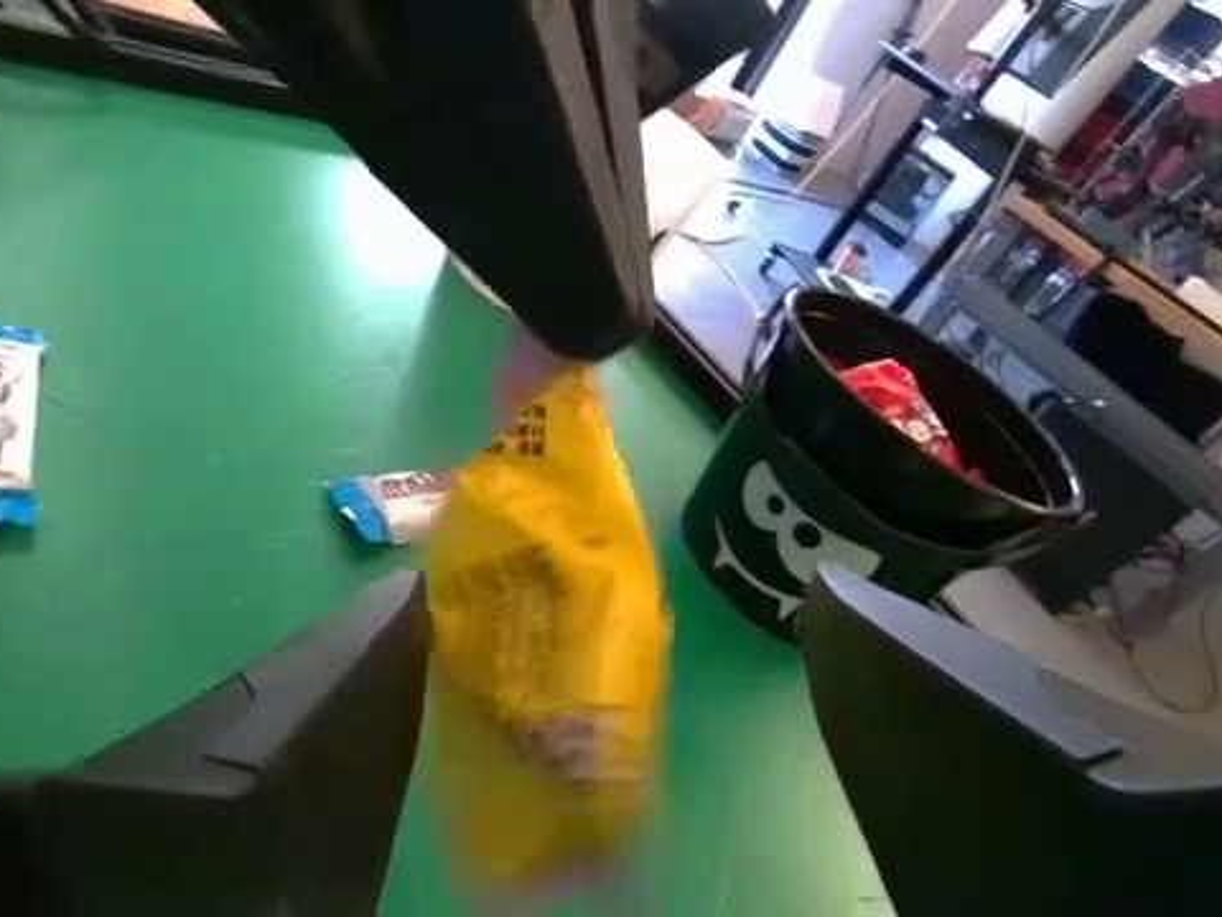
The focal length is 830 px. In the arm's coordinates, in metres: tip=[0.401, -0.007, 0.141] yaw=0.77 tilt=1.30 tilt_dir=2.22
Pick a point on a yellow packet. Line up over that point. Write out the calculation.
Yellow packet: pixel (540, 607)
Where the gripper would land: (625, 599)
Error right in the image ≈ -0.012 m
Error up in the image ≈ -0.007 m
Image right, in the arm's axes = (cos(yaw), sin(yaw)) = (cos(0.77), sin(0.77)) = (0.718, 0.696)
Image up, in the arm's axes = (-sin(yaw), cos(yaw)) = (-0.696, 0.718)
Move = error right × image right + error up × image up = -0.012 × (0.718, 0.696) + (-0.007) × (-0.696, 0.718) = (-0.004, -0.013) m
Target = tip + move = (0.401, -0.007) + (-0.004, -0.013) = (0.397, -0.020) m
Distance to move = √((-0.004)² + (-0.013)²) = 0.014 m
Lined up already (within 0.02 m)? 0.014 < 0.02, so yes
